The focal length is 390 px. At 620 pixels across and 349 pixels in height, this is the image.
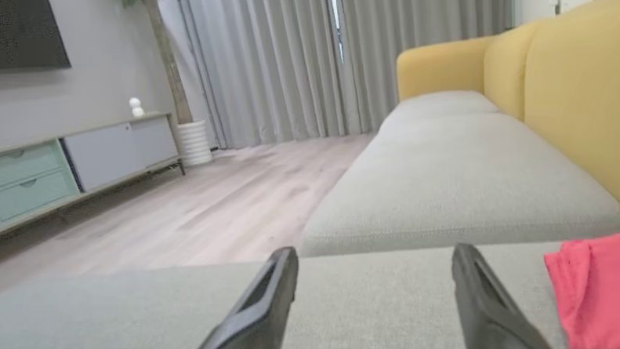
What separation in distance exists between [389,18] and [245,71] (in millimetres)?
1433

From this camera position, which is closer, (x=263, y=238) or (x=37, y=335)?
(x=37, y=335)

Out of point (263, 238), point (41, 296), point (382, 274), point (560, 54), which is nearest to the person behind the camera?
point (382, 274)

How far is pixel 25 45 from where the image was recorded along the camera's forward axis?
8.103ft

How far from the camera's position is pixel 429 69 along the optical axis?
260.8cm

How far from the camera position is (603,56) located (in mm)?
690

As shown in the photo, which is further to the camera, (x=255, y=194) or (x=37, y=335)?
(x=255, y=194)

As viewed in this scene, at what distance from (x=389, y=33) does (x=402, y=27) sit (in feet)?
0.376

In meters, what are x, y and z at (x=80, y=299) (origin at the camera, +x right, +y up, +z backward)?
(-0.276, -0.152, -0.493)

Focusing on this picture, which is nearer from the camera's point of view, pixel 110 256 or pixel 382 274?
pixel 382 274

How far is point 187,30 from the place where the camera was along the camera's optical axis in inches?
158.04

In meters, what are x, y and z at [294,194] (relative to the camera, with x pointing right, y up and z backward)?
(-0.080, -0.112, -2.128)

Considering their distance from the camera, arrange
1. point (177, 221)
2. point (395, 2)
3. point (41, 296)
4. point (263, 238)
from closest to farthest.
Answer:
1. point (41, 296)
2. point (263, 238)
3. point (177, 221)
4. point (395, 2)

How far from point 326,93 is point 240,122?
93.7 centimetres

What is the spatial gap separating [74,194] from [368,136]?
222.6cm

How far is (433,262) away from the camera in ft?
1.321

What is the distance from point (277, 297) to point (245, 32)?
158.55 inches

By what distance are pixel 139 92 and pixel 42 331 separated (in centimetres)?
317.7

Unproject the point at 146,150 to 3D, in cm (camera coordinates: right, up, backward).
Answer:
(-109.5, 15.3, -286.9)

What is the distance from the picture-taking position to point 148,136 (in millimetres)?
2900

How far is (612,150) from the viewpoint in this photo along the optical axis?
2.060 feet

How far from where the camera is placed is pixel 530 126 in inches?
51.25

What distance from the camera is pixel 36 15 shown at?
256.9 cm
